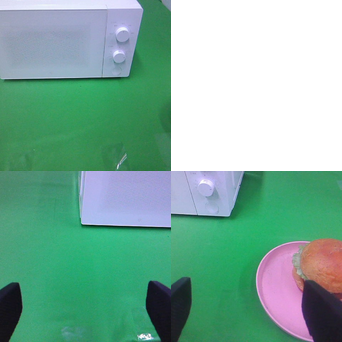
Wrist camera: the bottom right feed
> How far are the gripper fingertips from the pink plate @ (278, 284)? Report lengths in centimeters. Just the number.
28.6
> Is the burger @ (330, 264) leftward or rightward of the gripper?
right
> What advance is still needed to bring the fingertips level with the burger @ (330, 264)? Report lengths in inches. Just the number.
6.5
